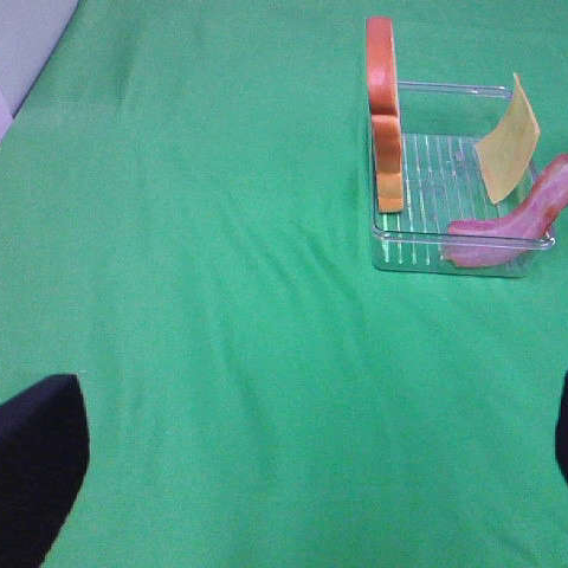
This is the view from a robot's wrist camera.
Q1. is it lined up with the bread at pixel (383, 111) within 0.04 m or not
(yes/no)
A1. no

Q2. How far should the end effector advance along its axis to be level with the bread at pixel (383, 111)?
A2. about 0.334 m

